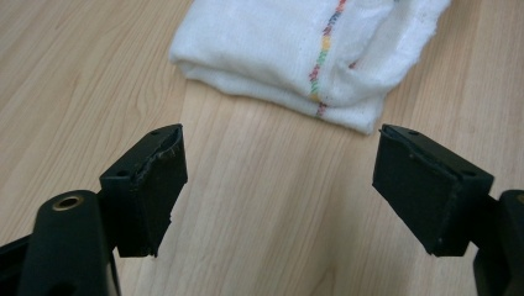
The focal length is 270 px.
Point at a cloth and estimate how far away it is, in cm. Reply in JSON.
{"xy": [315, 56], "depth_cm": 14.9}
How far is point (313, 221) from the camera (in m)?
0.141
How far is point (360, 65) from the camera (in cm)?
15.1
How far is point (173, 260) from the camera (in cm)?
14.9
